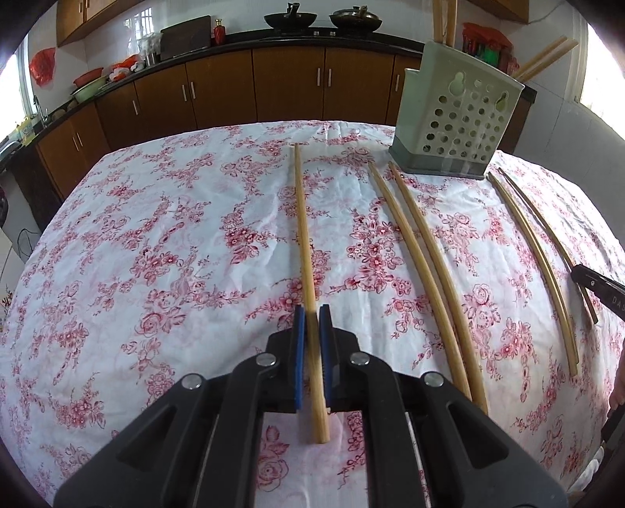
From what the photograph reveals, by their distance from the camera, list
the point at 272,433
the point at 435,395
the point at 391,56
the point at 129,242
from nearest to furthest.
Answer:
the point at 435,395 → the point at 272,433 → the point at 129,242 → the point at 391,56

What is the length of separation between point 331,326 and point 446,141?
0.219 m

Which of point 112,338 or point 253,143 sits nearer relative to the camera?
point 112,338

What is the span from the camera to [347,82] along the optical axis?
1.023m

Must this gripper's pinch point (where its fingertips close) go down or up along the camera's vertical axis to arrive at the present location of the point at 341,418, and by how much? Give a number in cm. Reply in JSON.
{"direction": "down", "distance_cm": 4.3}

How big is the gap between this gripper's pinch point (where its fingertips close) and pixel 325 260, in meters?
0.040

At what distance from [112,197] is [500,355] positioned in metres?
0.383

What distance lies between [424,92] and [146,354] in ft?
0.935

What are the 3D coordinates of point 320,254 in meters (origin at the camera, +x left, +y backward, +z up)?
(-0.006, -0.155, 0.001)

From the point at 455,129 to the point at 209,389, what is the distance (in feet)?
0.892

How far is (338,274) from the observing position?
0.146 meters

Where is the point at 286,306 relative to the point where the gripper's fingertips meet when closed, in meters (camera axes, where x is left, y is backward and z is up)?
(0.014, -0.001, 0.006)

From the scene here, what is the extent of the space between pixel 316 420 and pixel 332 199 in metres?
0.157

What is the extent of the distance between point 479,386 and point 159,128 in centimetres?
168.4

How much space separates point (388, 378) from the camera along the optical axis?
0.064 m

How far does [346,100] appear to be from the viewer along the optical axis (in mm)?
1112

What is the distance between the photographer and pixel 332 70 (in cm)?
97.2

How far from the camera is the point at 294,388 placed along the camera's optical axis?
0.064 metres

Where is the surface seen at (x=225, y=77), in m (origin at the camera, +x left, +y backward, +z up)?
(0.451, -0.952, 0.936)

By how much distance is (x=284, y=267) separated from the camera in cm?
14.8

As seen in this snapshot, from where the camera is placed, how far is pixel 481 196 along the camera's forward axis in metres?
0.211

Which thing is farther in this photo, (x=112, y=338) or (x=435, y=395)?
(x=112, y=338)

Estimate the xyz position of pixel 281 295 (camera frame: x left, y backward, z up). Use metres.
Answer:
(0.017, -0.136, -0.023)

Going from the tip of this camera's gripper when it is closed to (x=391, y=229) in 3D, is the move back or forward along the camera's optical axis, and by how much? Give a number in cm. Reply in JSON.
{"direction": "forward", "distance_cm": 4.1}

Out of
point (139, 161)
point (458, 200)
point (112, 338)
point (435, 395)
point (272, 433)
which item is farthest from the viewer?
point (139, 161)

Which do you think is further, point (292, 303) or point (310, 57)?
point (310, 57)

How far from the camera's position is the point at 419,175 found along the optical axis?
0.226 metres
